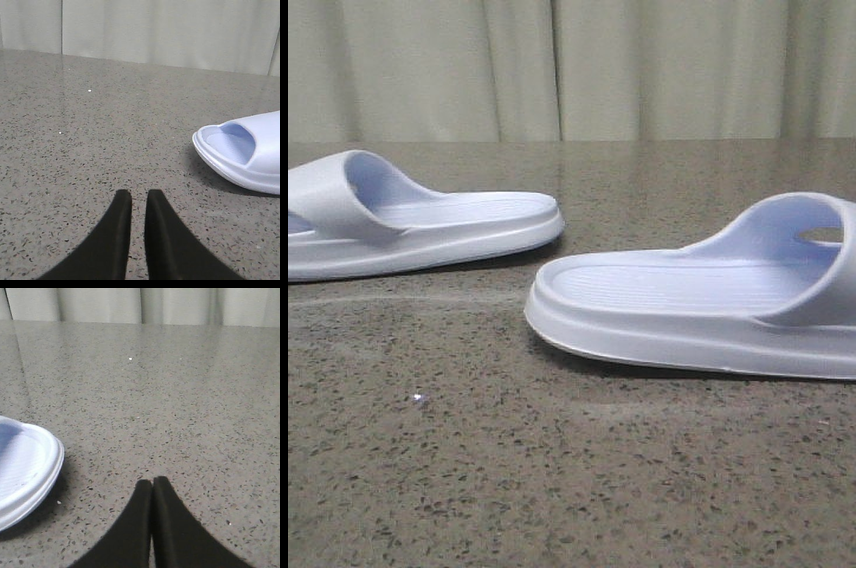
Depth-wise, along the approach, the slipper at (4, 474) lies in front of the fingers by 6.3 centimeters.
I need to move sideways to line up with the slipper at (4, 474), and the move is 9.5 centimeters to the left.
